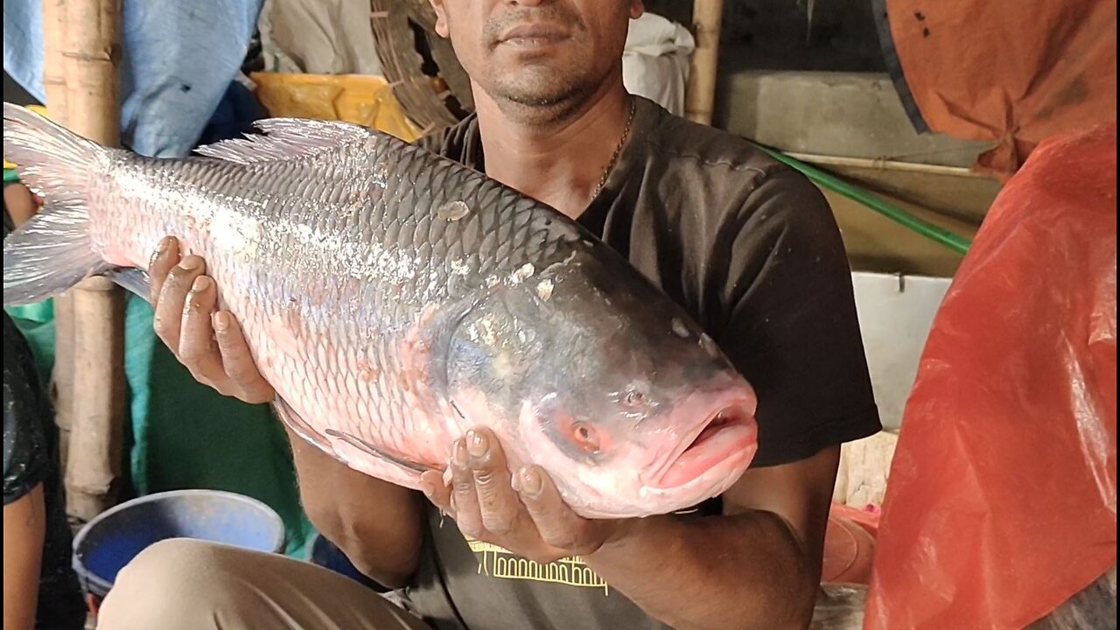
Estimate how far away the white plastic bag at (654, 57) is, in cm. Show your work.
Edges: (658, 14), (658, 104)
Actual span ≈ 26.9 cm
Apparent span = 104 − 14 = 90 px
Focal length ≈ 910 px
Depth = focal length × actual span ÷ apparent span = 910 × 26.9 ÷ 90 = 272.0 cm
